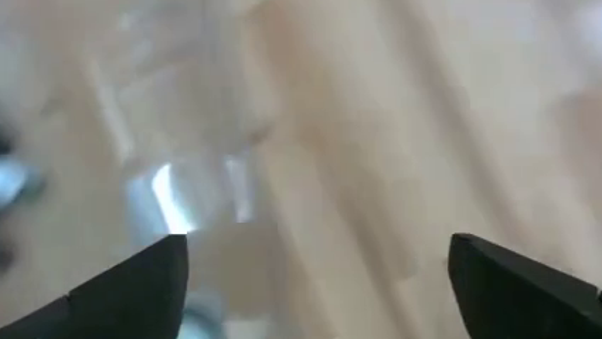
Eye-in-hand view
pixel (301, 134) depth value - 11 inches
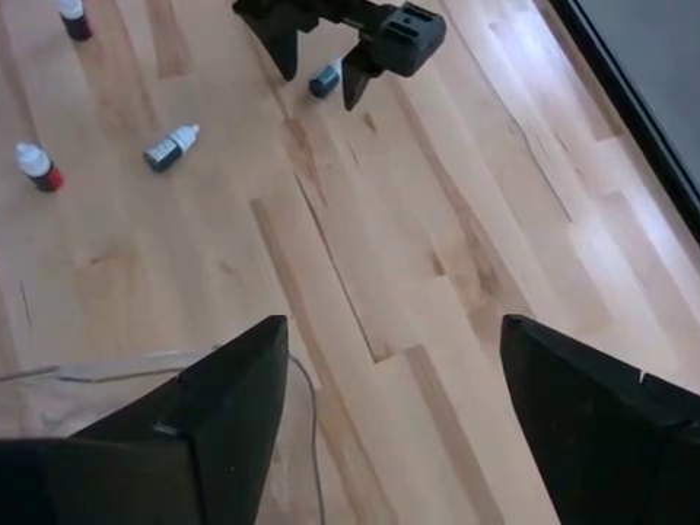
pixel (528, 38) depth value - 20 inches
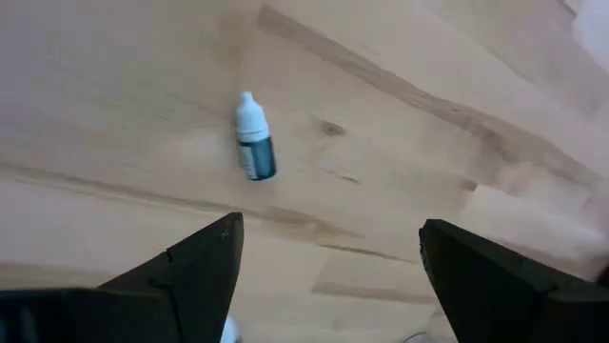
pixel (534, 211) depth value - 13 inches
